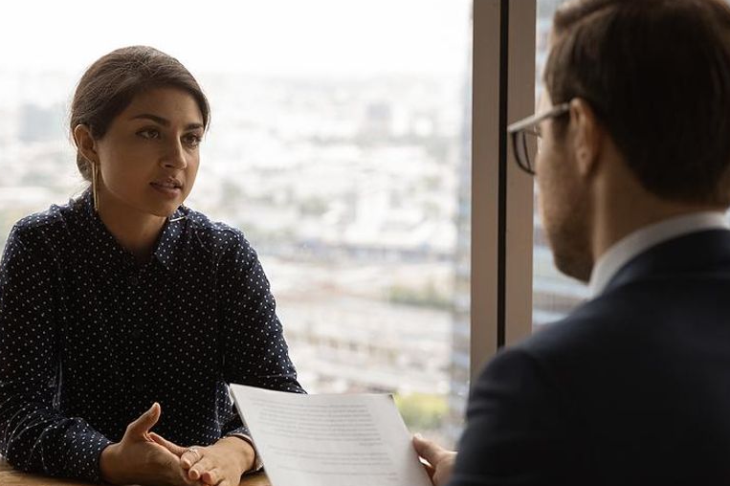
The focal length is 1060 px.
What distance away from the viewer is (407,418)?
8.42 feet

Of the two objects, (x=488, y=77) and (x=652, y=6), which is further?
(x=488, y=77)

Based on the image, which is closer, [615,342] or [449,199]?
[615,342]

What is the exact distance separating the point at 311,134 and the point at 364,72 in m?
0.19

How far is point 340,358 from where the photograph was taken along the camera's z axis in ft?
8.48

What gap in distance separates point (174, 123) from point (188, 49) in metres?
0.58

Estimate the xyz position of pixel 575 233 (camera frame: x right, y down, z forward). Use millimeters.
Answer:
(217, -9, 1103)

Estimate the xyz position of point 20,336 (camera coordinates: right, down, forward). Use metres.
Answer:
(-0.60, 0.16, 1.85)

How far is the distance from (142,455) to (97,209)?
24.0 inches

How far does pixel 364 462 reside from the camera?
142 cm

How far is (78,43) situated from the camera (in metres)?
2.57

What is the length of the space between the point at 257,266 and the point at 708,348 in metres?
1.21

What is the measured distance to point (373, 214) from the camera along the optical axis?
8.19 feet

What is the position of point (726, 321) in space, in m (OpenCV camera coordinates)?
(0.33, 0.07, 0.98)

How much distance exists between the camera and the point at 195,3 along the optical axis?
247cm

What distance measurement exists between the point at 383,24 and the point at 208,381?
92 centimetres

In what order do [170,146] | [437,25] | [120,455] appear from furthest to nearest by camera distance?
[437,25], [170,146], [120,455]

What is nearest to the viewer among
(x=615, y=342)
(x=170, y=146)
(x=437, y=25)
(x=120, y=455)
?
(x=615, y=342)

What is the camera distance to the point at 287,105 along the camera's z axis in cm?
249

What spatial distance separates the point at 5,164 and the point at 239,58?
2.33ft

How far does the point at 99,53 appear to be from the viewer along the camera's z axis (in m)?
2.54

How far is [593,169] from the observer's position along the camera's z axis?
1.06m

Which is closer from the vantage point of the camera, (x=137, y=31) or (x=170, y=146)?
(x=170, y=146)
